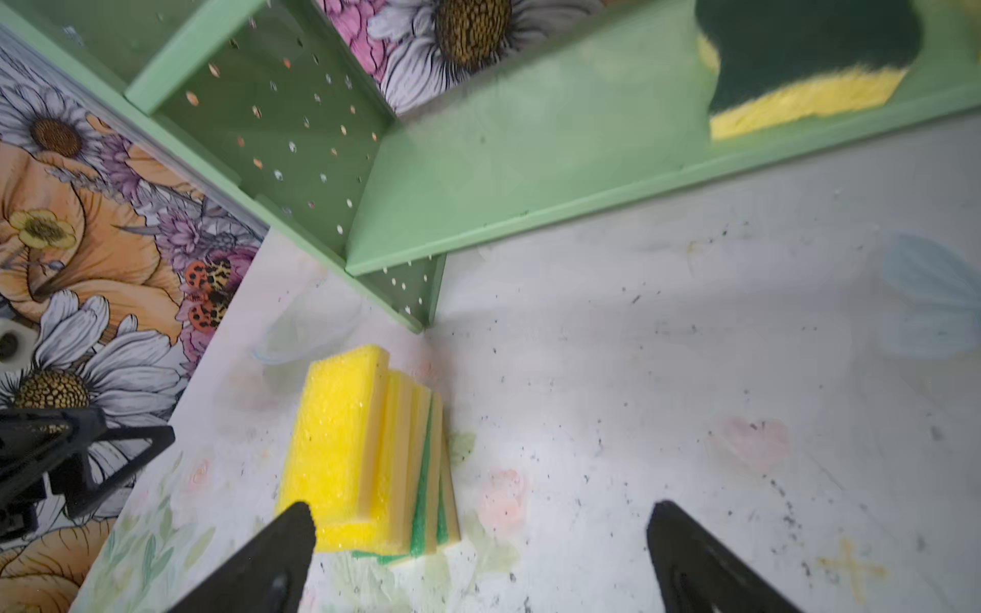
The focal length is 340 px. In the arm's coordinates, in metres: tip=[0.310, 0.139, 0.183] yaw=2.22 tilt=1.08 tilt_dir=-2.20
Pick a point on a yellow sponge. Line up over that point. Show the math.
Yellow sponge: pixel (332, 458)
Where the gripper would land: (604, 532)
Error right in the image ≈ -0.147 m
Error up in the image ≈ 0.041 m
Image right, in the arm's axes = (cos(yaw), sin(yaw)) = (cos(2.22), sin(2.22)) = (-0.605, 0.797)
Image up, in the arm's axes = (-sin(yaw), cos(yaw)) = (-0.797, -0.605)
Move = error right × image right + error up × image up = -0.147 × (-0.605, 0.797) + 0.041 × (-0.797, -0.605) = (0.056, -0.142) m
Target = tip + move = (0.310, 0.139) + (0.056, -0.142) = (0.366, -0.003) m
Distance to move = √(0.056² + (-0.142)²) = 0.153 m
Lined up before the move (within 0.02 m)? 0.153 ≥ 0.02, so no
